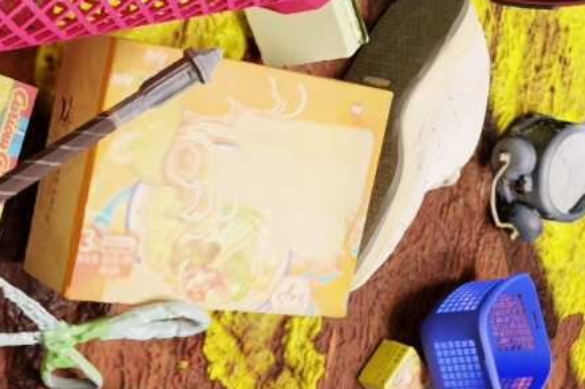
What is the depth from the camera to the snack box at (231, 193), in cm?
72.6
